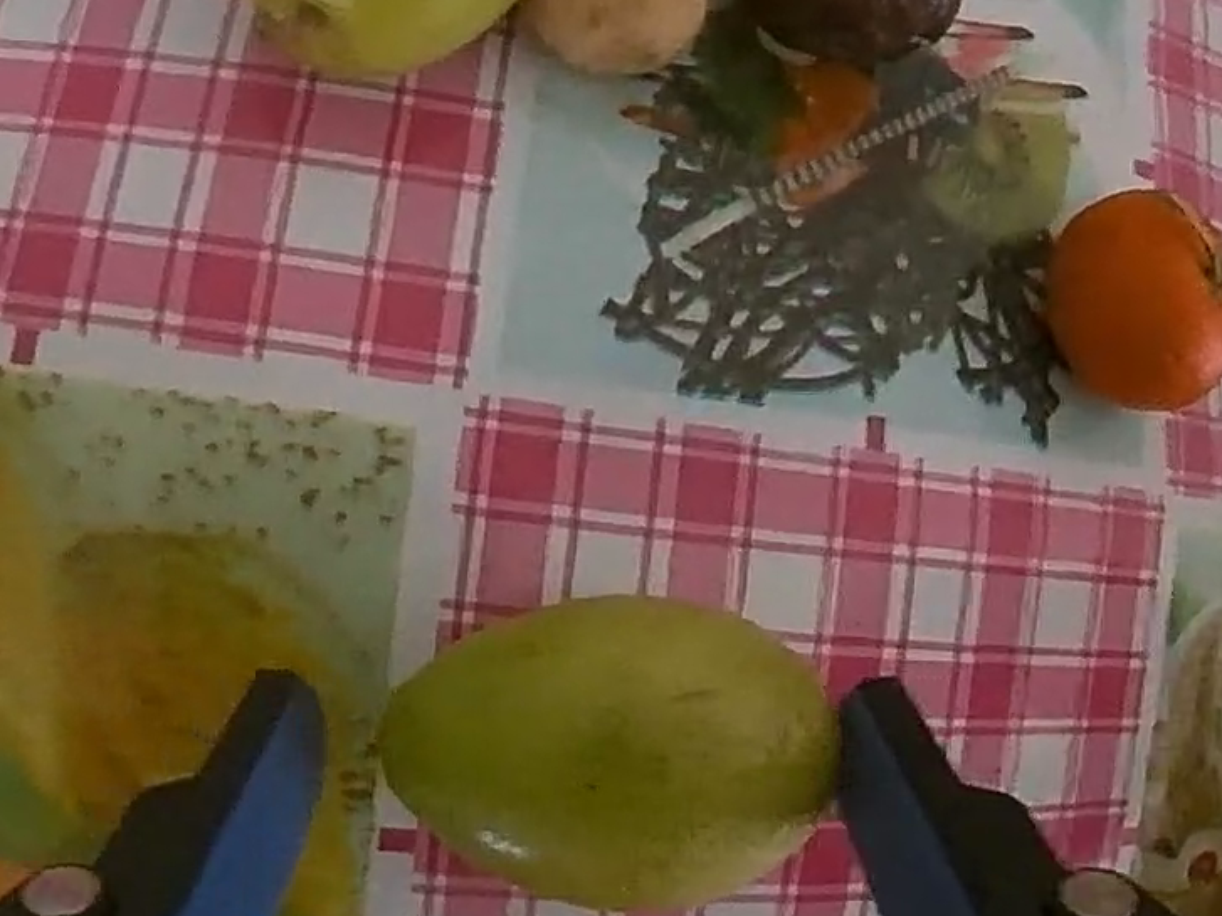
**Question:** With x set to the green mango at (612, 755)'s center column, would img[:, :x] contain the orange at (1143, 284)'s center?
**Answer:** no

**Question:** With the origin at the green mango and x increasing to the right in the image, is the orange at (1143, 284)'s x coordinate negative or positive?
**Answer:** positive

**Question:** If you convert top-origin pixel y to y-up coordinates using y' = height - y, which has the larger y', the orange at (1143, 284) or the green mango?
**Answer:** the orange

